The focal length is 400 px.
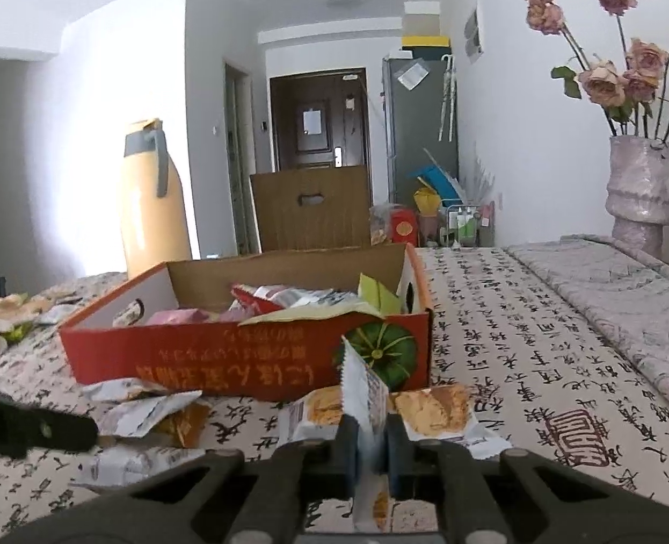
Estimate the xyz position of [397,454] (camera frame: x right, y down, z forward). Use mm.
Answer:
(15, 44, 88)

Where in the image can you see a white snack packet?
[364,399]

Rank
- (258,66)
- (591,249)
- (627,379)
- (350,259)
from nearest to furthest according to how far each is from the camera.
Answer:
(627,379) < (350,259) < (591,249) < (258,66)

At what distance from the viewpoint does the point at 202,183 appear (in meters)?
3.02

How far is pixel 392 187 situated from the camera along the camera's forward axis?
316.7 cm

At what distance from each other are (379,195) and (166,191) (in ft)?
10.95

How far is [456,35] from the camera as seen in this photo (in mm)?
2576

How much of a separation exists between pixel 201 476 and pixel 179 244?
0.71 m

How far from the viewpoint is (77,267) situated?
10.168ft

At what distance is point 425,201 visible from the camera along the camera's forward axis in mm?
2737

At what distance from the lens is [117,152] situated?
2767 millimetres

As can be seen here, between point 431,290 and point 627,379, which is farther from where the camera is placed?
point 431,290

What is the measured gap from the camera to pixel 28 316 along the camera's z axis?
51.5cm

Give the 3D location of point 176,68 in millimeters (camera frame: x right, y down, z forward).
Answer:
(-1206, -1566, 2582)

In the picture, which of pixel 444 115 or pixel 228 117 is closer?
pixel 444 115

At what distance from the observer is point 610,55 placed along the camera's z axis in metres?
0.72

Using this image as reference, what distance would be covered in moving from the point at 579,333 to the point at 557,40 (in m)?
1.17

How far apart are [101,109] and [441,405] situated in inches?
137.10
